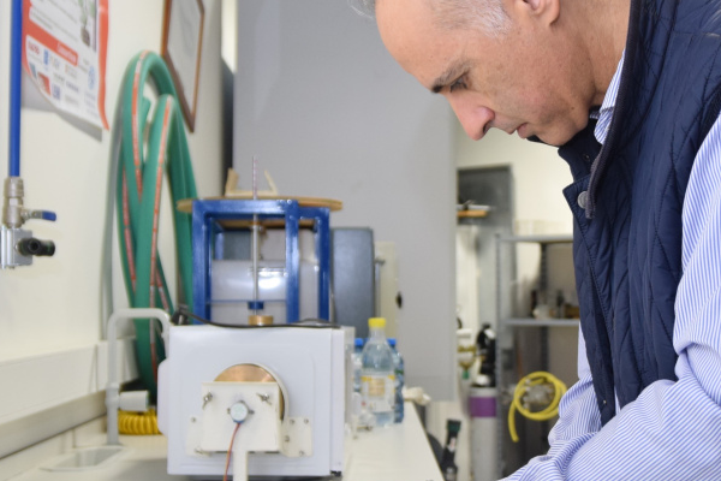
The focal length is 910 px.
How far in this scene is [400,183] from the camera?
12.4 feet

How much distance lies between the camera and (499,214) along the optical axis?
578 cm

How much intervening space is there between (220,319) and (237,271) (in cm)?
13

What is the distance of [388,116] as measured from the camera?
3.79 m

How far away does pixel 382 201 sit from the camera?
3796mm

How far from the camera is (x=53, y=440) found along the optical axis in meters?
1.92

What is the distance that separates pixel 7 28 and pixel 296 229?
2.56 ft

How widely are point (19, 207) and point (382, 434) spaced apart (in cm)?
99

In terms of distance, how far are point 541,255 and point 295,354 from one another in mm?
3815

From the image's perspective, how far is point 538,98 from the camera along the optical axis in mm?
983

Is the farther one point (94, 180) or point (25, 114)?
point (94, 180)

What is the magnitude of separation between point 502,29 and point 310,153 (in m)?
2.87

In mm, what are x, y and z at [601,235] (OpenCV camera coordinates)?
(255, -6, 945)

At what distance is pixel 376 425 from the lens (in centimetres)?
235

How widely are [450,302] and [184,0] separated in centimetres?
156

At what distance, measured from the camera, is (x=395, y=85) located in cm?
378

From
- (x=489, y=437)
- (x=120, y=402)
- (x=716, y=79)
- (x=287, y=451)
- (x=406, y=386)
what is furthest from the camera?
(x=489, y=437)

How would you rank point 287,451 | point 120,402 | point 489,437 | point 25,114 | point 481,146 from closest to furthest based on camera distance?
point 287,451
point 25,114
point 120,402
point 489,437
point 481,146

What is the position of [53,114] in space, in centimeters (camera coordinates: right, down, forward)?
(-61, -25, 194)

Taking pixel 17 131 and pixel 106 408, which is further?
pixel 106 408

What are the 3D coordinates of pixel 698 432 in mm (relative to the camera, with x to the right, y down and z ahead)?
(280, 159, 727)

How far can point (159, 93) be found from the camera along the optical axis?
111 inches

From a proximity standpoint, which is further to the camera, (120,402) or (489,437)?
(489,437)
